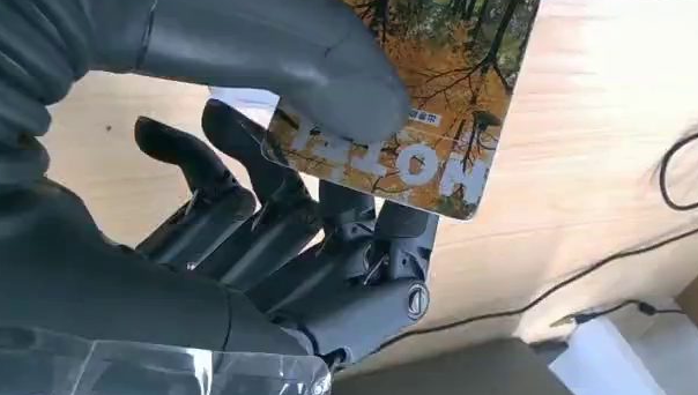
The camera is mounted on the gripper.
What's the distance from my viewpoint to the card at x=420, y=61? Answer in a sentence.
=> The estimated depth of the card at x=420, y=61 from the camera is 125 millimeters.
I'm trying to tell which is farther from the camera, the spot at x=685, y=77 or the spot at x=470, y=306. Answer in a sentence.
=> Between the spot at x=685, y=77 and the spot at x=470, y=306, the greater distance from the camera belongs to the spot at x=470, y=306.
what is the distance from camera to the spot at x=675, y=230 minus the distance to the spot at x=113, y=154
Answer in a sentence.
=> In this image, the spot at x=675, y=230 is behind the spot at x=113, y=154 by roughly 271 millimeters.
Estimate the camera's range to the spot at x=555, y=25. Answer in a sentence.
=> The spot at x=555, y=25 appears at a camera distance of 271 millimeters.
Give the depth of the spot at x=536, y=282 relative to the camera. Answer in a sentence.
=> Relative to the camera, the spot at x=536, y=282 sits at a depth of 503 millimeters.
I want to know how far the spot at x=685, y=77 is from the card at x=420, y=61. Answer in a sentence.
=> The distance of the spot at x=685, y=77 from the card at x=420, y=61 is about 315 millimeters.
